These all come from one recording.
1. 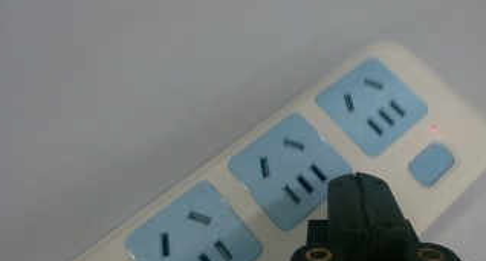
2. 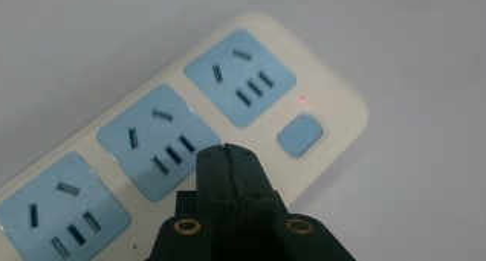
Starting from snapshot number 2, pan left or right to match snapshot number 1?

left

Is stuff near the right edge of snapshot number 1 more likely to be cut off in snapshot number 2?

no

